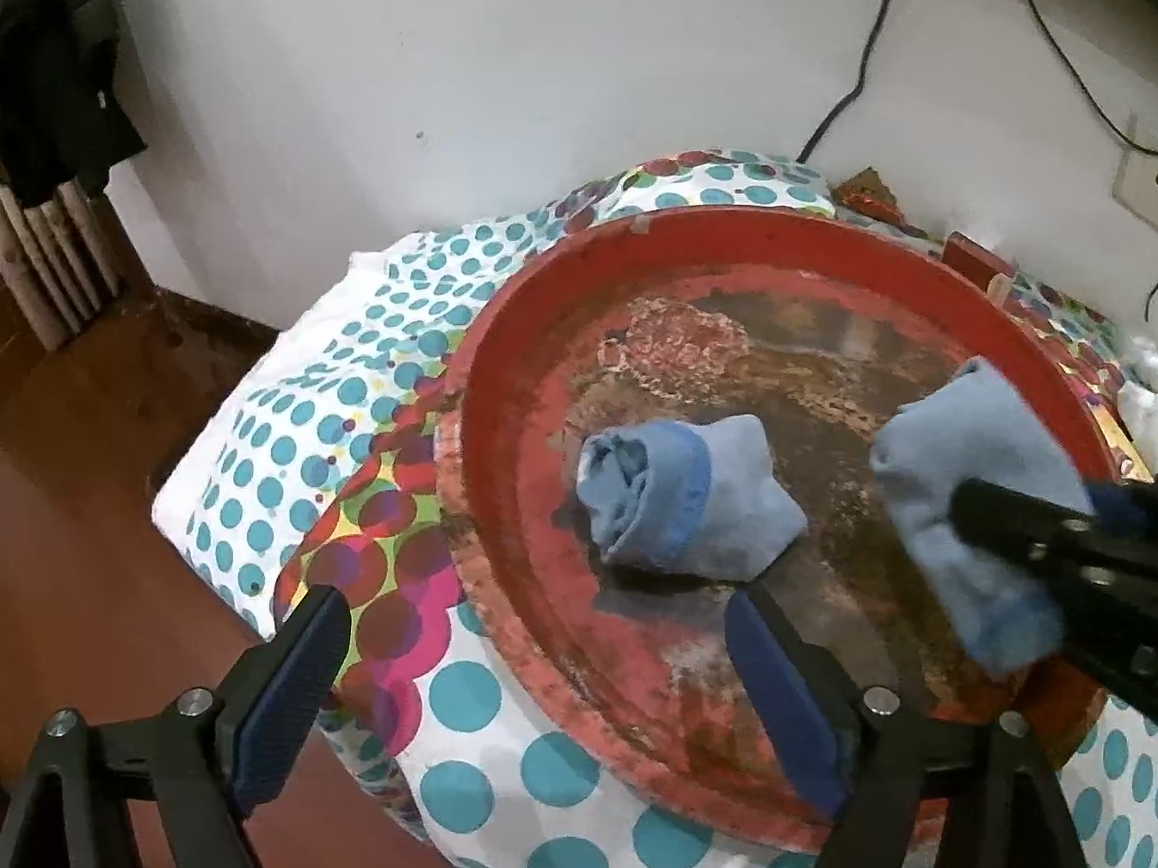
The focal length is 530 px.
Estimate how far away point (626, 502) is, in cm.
16.6
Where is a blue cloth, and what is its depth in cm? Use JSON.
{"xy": [675, 498], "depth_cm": 15.2}
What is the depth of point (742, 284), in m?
0.293
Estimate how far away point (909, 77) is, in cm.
26.3
